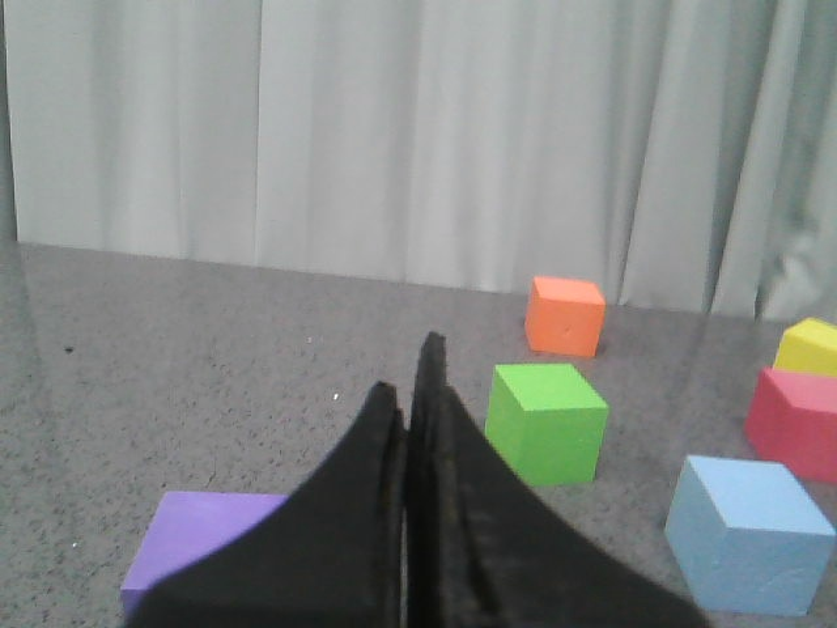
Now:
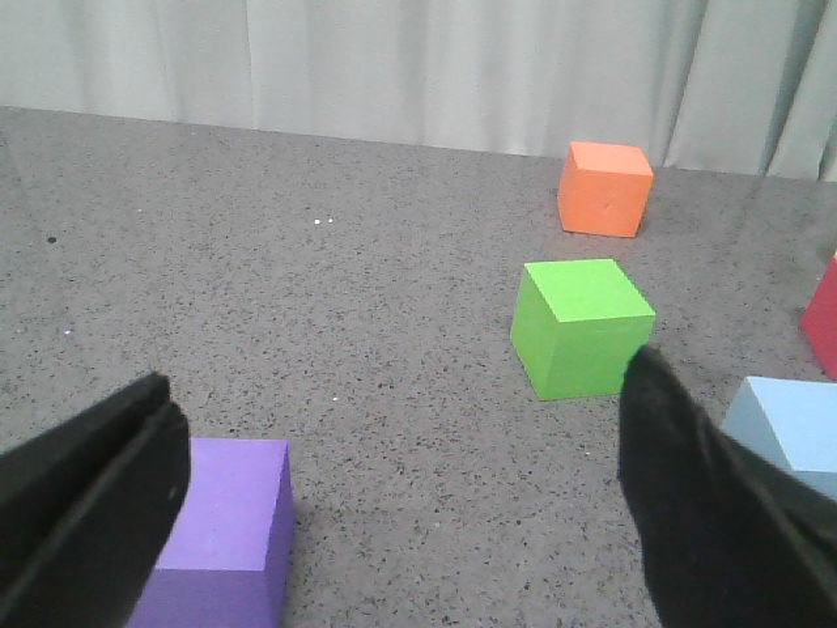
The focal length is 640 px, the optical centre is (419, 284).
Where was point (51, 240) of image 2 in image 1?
[69, 349]
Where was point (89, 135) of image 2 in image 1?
[106, 267]
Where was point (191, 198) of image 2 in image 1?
[197, 318]
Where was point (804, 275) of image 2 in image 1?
[746, 392]
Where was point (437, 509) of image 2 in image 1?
hidden
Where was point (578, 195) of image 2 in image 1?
[542, 319]
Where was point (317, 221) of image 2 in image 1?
[310, 339]
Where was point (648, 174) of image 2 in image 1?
[600, 303]
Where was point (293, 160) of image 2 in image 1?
[289, 290]
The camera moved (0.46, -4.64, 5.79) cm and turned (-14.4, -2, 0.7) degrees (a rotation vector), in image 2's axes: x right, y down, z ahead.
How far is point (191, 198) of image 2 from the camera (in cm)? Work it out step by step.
Same point in image 1: (197, 318)
Lens distortion: small
Without the rotation = (197, 318) rotated by (14.4, 2, -0.7) degrees = (218, 159)
Parallax in y = 159 - 198 = -39 px
Pixels from centre = 159 - 284 = -125 px
Depth = (focal length * move down - pixels from centre * move ahead) / parallax = (640 * (-4.64) - (-125) * 5.79) / (-39) = (-2969.6 - (-723.75)) / (-39) = -2245.85 / (-39) = 57.6 cm
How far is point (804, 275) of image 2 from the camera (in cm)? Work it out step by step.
Same point in image 1: (746, 392)
Lens distortion: small
Without the rotation = (746, 392) rotated by (14.4, 2, -0.7) degrees = (772, 226)
Parallax in y = 226 - 275 = -49 px
Pixels from centre = 226 - 284 = -58 px
Depth = (focal length * move down - pixels from centre * move ahead) / parallax = (640 * (-4.64) - (-58) * 5.79) / (-49) = (-2969.6 - (-335.82)) / (-49) = -2633.78 / (-49) = 53.8 cm
